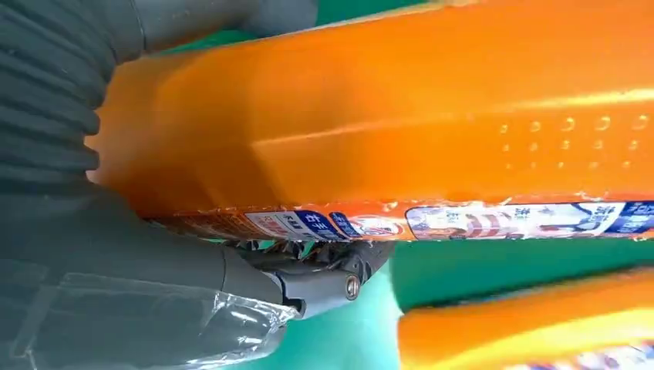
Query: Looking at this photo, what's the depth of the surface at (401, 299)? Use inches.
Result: The surface at (401, 299) sits about 11.8in away.
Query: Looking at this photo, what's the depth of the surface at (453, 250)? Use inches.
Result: The surface at (453, 250) sits about 9.8in away.
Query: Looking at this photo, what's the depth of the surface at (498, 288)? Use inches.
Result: The surface at (498, 288) sits about 10.9in away.
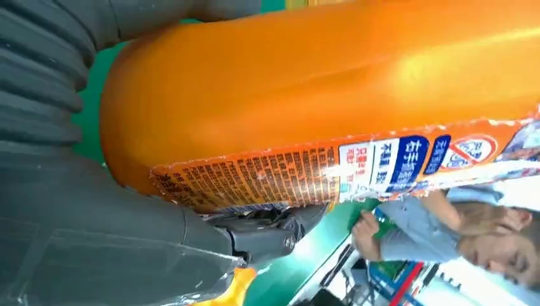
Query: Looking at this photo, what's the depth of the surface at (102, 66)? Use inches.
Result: The surface at (102, 66) sits about 8.6in away.
